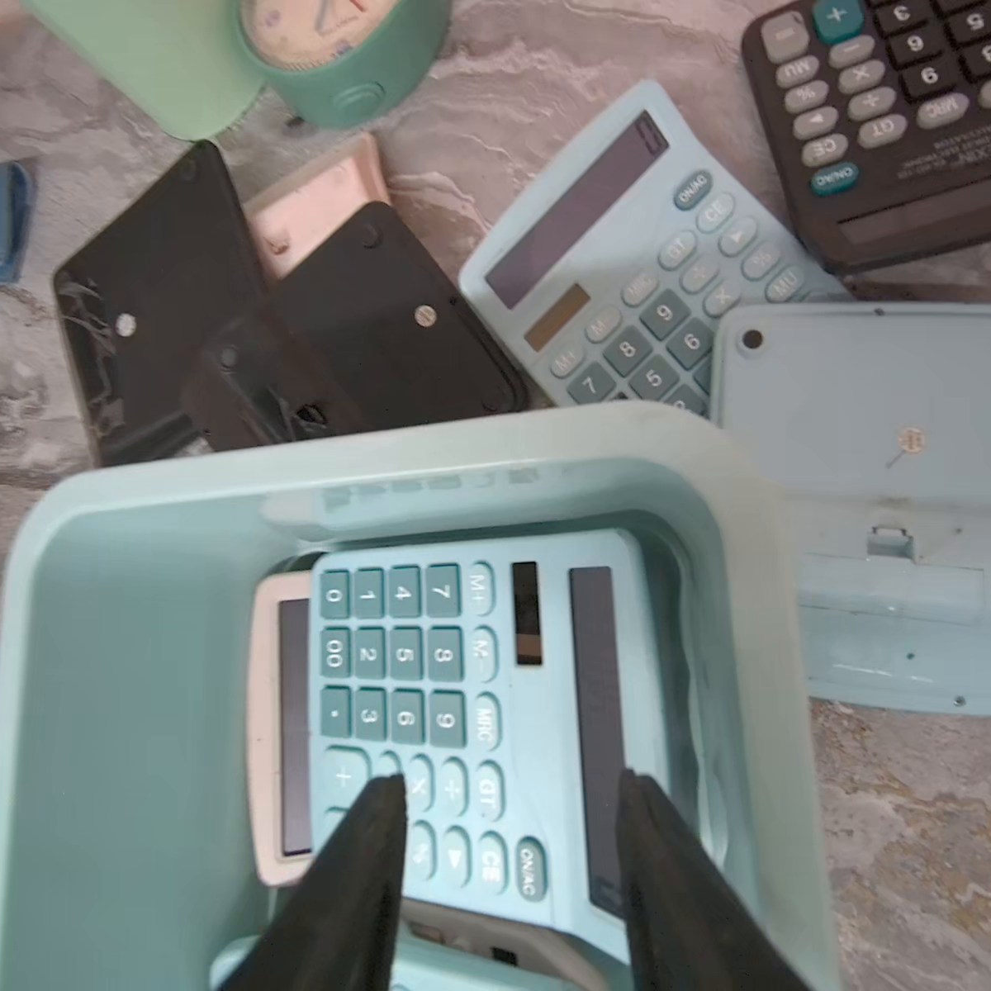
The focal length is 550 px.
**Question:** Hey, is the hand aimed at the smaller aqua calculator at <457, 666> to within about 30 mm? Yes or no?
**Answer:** no

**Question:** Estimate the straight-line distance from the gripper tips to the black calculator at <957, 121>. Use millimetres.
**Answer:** 288 mm

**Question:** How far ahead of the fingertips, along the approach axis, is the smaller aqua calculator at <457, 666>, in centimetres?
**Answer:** 8.9 cm

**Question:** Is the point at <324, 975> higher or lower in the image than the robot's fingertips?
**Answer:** lower

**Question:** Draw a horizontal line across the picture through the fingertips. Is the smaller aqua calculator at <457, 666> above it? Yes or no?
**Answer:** yes

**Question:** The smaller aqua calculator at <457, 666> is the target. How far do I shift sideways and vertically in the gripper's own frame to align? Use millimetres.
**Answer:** left: 22 mm; down: 54 mm

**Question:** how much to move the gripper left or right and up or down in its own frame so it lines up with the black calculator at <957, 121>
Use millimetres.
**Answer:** right: 176 mm; up: 112 mm

